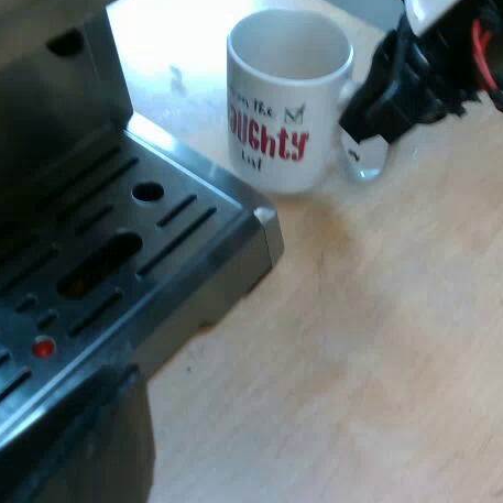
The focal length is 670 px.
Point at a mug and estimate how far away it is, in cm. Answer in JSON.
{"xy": [288, 95], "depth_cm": 39.9}
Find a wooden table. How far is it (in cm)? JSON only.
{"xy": [456, 295], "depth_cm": 46.6}
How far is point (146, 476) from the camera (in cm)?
11.7
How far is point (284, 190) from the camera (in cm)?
48.6
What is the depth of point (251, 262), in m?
0.417
